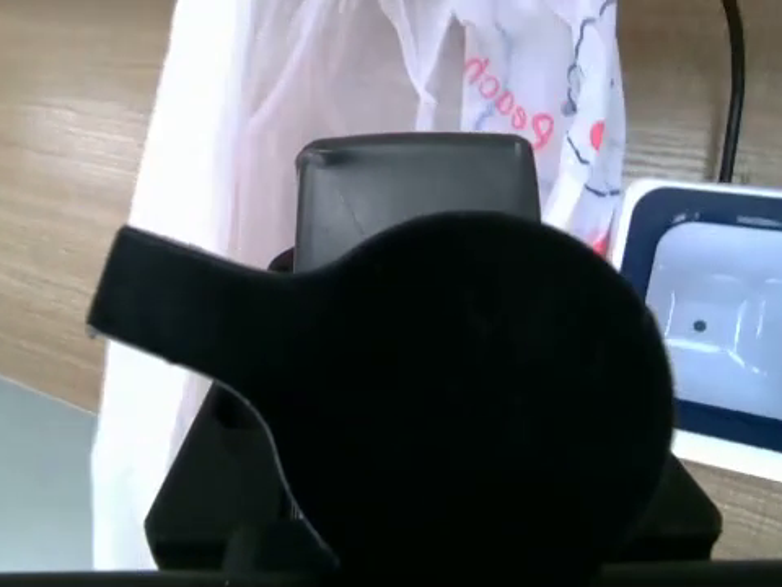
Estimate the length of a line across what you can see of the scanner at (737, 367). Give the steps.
Physical size ≈ 10.7 cm
Endpoints: (737, 186), (737, 472)
Size in the image = 472 - 186 = 286 px
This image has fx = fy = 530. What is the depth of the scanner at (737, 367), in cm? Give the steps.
Distance from the camera = focal length * physical size / size in the image = 530 * 10.7 / 286 = 19.8 cm
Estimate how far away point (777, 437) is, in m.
0.193
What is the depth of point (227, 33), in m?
0.194
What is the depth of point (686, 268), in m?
0.202
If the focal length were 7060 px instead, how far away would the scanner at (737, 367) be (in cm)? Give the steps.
Distance from the camera = focal length * physical size / size in the image = 7060 * 10.7 / 286 = 264.1 cm
